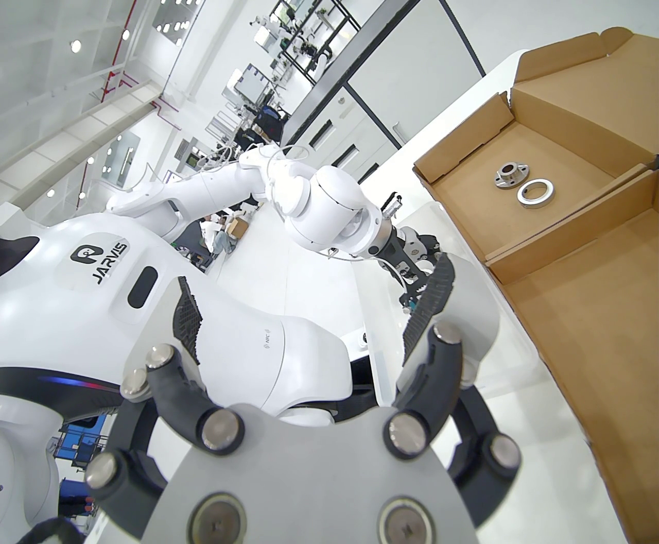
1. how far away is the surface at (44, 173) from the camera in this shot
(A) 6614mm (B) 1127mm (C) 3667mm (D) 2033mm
(C)
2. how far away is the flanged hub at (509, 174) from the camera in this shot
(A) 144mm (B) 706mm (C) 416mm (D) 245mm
(C)
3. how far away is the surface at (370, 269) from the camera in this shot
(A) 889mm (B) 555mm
(B)
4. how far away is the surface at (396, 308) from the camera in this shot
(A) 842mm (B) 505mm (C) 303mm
(B)
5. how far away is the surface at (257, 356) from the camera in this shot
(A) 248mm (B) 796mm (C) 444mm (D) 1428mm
(C)
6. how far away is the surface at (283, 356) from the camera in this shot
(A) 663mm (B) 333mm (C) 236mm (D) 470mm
(D)
